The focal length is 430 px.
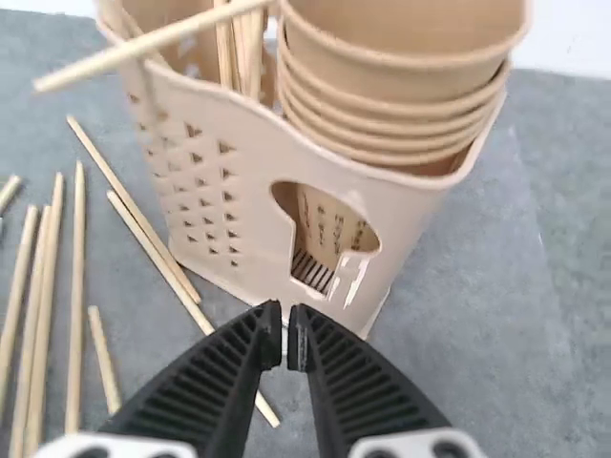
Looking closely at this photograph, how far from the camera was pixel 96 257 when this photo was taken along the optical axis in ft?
0.91

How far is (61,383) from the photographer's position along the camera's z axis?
0.23 meters

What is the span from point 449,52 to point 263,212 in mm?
99

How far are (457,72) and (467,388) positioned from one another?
0.21 meters

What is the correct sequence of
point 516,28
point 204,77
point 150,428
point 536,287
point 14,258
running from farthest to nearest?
point 536,287 → point 14,258 → point 204,77 → point 516,28 → point 150,428

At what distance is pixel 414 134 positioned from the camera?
0.409 feet

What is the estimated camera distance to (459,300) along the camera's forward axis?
29.1 cm

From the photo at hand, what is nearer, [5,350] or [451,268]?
[5,350]

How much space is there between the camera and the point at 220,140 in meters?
0.17

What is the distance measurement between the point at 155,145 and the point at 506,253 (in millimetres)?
249

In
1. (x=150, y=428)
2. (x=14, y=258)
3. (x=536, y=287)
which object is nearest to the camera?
(x=150, y=428)

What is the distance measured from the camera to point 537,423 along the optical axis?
0.25m

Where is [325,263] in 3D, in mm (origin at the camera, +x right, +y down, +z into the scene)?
(5, 17, 214)

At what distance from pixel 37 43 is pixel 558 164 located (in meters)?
0.46

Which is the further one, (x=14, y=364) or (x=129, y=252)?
(x=129, y=252)

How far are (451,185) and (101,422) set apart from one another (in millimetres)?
215

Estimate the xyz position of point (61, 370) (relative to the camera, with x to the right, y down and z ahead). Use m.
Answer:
(-0.139, 0.078, 0.237)

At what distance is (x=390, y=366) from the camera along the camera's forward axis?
0.320 feet

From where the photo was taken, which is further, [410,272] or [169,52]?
[410,272]

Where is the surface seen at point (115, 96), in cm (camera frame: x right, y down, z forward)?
(-16.2, -10.8, 35.2)

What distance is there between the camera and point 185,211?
237 millimetres

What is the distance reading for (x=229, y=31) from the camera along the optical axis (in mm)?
210
